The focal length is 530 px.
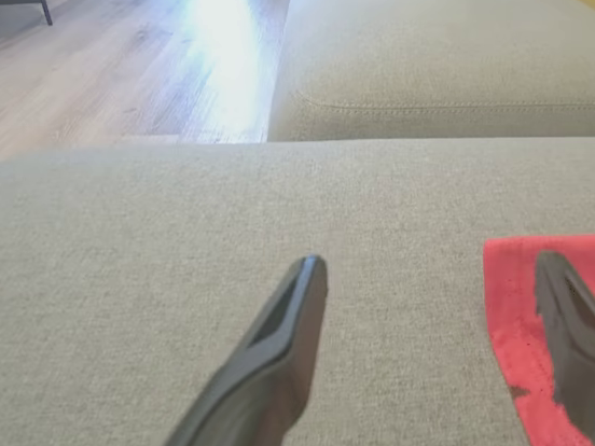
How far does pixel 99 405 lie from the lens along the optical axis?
0.224 meters

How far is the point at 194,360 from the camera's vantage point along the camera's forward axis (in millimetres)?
234

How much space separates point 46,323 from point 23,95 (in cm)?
144.8

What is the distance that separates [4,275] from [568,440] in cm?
28.0

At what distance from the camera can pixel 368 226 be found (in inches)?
11.70

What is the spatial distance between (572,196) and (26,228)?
0.325m

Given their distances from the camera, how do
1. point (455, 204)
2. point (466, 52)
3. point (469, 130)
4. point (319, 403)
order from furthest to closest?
point (466, 52) → point (469, 130) → point (455, 204) → point (319, 403)

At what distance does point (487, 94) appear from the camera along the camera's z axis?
55.5cm

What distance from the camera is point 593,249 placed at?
203 mm

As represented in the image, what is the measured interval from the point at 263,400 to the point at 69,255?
0.262 metres

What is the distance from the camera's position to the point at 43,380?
0.239 metres

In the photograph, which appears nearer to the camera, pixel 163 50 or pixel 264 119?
pixel 264 119

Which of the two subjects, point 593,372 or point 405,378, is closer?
point 593,372

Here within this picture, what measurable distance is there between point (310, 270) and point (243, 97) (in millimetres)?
1441

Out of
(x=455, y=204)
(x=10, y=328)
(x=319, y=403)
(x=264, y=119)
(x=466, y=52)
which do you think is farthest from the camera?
(x=264, y=119)

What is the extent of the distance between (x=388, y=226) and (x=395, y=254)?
1.03 inches

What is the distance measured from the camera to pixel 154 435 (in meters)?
0.208

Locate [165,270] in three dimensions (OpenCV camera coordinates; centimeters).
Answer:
(-6.4, 2.4, 28.7)

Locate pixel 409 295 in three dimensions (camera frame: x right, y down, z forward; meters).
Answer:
(0.053, 0.035, 0.247)

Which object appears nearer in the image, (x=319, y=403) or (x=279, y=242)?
(x=319, y=403)

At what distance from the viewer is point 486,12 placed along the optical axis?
751mm

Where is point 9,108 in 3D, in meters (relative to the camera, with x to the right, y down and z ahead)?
(-0.689, -0.282, 1.470)

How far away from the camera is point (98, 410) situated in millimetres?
222
